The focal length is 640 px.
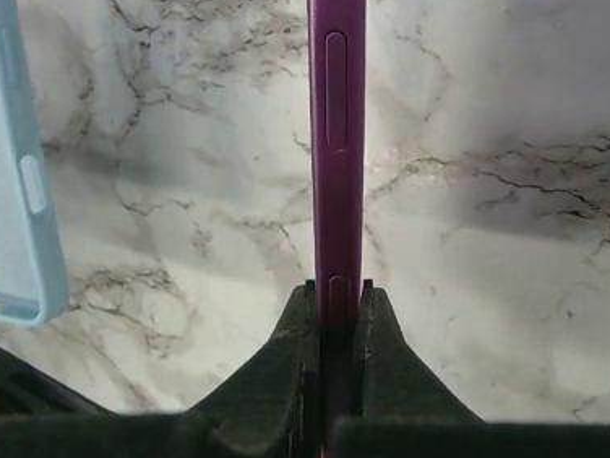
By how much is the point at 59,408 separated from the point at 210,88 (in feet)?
1.00

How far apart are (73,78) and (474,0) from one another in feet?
0.69

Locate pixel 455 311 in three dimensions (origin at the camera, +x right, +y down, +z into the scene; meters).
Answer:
(0.053, 0.029, 0.220)

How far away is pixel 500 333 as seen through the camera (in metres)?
0.21

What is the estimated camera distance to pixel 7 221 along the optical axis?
0.23 meters

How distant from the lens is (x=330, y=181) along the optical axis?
0.320 ft

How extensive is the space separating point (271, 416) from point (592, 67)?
0.14 metres

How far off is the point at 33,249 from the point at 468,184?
145 millimetres

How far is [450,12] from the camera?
0.19m

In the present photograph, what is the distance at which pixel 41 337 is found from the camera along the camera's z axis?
1.443 ft

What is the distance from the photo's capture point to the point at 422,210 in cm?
21.5

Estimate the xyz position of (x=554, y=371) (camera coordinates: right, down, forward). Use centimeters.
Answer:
(8.2, 4.7, 20.3)

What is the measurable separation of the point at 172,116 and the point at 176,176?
0.03 metres

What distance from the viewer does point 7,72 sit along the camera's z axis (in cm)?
20.2

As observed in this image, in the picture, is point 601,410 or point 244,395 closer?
point 244,395

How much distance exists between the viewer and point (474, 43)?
18.5cm

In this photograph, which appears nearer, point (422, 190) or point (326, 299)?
point (326, 299)

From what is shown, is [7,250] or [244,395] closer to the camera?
[244,395]

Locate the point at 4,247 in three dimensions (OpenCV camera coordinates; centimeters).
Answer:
(-10.7, 0.7, 24.0)

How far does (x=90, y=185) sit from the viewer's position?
34.1cm

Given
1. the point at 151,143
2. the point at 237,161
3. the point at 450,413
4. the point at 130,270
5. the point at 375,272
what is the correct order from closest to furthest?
the point at 450,413, the point at 375,272, the point at 237,161, the point at 151,143, the point at 130,270

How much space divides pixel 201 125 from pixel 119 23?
0.193 feet

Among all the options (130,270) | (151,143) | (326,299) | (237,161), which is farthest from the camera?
(130,270)
